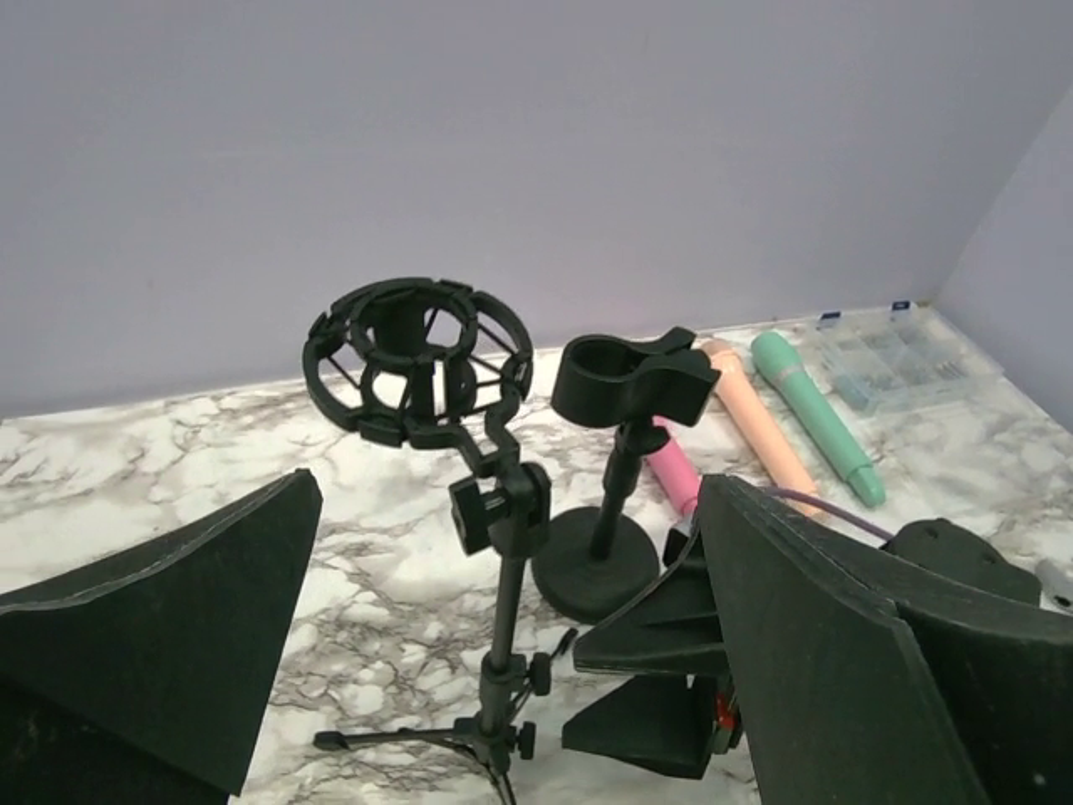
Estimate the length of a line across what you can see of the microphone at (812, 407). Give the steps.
True span ≈ 23.1 cm
Endpoints: (758, 336), (883, 500)
Span in pixels = √((883 − 758)² + (500 − 336)²) = 206 px
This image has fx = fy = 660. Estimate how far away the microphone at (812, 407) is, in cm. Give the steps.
Distance = focal length × true span / span in pixels = 660 × 23.1 / 206 = 74.0 cm
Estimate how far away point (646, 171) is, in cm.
65.1
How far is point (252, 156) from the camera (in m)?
0.529
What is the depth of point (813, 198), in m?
0.740
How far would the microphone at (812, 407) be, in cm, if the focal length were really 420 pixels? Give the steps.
Distance = focal length × true span / span in pixels = 420 × 23.1 / 206 = 47.1 cm
